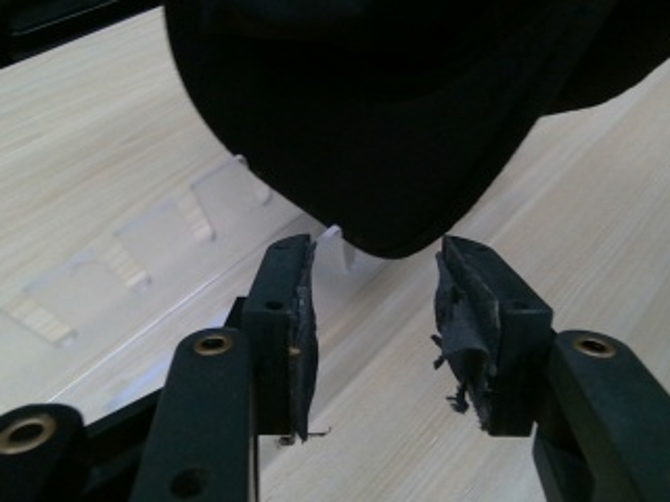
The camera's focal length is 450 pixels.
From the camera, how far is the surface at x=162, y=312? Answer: 242 mm
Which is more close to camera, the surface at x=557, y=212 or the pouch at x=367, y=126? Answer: the pouch at x=367, y=126
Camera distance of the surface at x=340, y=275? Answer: 253 mm
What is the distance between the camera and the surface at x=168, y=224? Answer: 205 mm
